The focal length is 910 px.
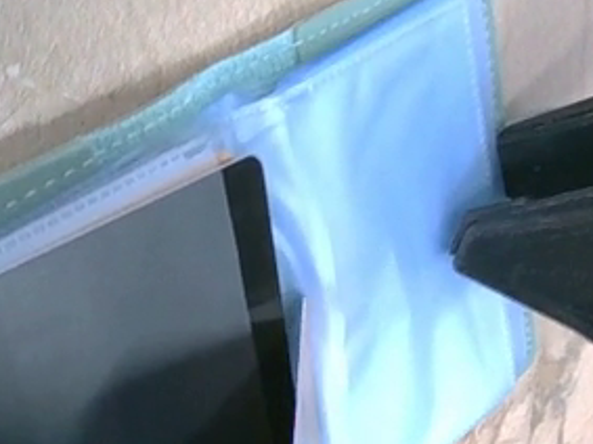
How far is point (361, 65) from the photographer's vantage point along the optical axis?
6.51 inches

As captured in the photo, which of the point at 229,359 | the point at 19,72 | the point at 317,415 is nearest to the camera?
the point at 19,72

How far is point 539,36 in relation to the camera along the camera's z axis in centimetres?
21.7

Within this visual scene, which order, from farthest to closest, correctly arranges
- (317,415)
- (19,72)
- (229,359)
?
(317,415) > (229,359) > (19,72)

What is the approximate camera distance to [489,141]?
0.197m

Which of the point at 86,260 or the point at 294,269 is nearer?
the point at 86,260

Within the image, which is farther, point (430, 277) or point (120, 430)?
point (430, 277)

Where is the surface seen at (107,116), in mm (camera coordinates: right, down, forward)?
(-27, -15, 135)

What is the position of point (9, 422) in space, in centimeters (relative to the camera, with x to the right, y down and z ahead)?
(-3.8, 2.7, 12.0)

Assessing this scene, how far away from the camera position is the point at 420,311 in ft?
0.617

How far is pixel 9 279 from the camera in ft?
0.388

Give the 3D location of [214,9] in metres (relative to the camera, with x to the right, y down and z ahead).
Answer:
(-0.012, -0.032, 0.146)

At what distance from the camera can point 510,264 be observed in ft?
0.568

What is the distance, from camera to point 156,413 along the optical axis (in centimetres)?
13.6

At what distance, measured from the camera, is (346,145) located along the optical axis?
0.165 metres

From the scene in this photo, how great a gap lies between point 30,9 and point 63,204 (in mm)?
25

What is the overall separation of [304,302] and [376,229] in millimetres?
23

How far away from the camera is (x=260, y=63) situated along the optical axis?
0.505ft

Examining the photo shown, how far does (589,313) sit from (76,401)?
9.9 centimetres

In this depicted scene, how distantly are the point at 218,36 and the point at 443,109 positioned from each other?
55 millimetres

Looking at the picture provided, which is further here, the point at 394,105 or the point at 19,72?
the point at 394,105

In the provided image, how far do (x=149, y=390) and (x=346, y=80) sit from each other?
0.065 meters
